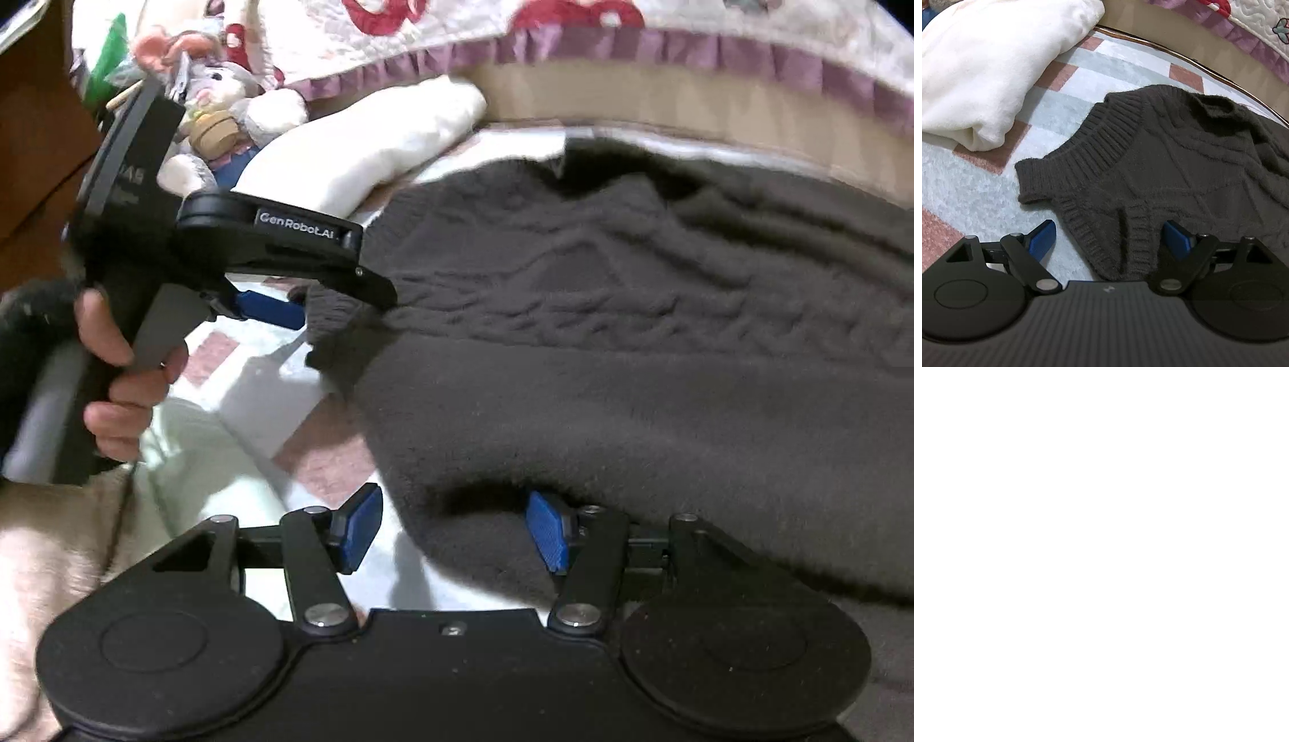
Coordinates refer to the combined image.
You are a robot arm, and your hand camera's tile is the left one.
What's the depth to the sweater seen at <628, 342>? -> approx. 21.4 centimeters
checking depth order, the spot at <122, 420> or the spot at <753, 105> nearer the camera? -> the spot at <122, 420>
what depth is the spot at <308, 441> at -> approx. 25.1 centimeters
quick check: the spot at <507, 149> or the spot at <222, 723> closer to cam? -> the spot at <222, 723>
